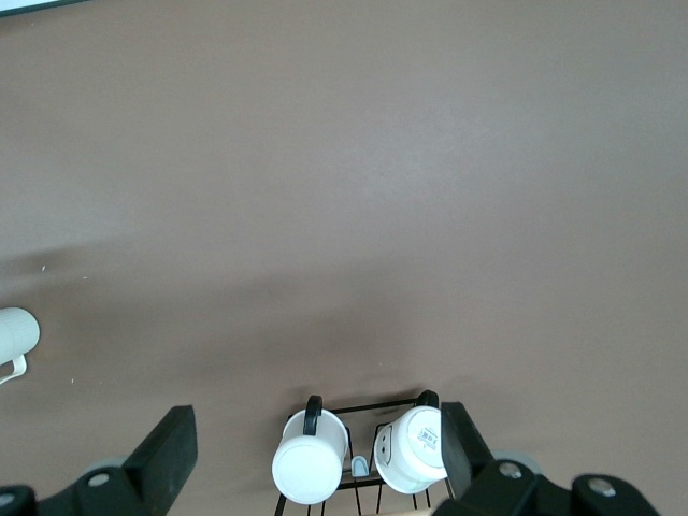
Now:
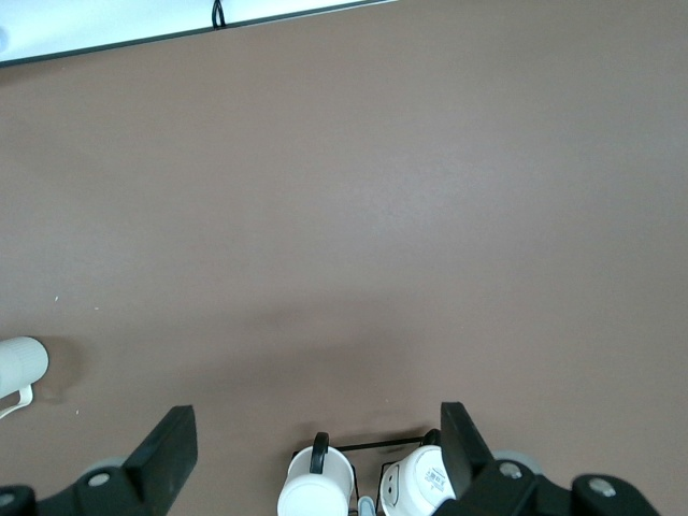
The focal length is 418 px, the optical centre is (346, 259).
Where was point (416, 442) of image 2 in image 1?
[409, 403]
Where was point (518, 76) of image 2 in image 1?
[515, 25]
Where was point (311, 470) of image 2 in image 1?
[304, 432]
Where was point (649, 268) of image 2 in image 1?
[647, 226]
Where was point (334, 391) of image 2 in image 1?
[328, 356]
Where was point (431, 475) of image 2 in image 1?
[423, 435]
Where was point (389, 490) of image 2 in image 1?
[382, 450]
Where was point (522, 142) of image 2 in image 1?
[518, 96]
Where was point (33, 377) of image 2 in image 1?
[26, 348]
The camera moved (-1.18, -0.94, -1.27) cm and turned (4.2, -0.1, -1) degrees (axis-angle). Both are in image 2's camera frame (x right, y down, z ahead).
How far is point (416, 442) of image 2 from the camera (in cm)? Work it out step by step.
In image 1: (409, 403)
Lens distortion: small
Corrected for the turn = (409, 403) rotated by (-4.2, 0.1, 1) degrees = (409, 439)
Disparity in x = 409 − 416 = -7 px, too small to triangulate
Estimated depth ≈ 63.3 cm
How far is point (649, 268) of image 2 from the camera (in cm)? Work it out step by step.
In image 1: (647, 226)
Lens distortion: small
Corrected for the turn = (647, 226) rotated by (-4.2, 0.1, 1) degrees = (648, 262)
Disparity in y = 262 − 268 = -6 px, too small to triangulate
Estimated depth ≈ 60.9 cm
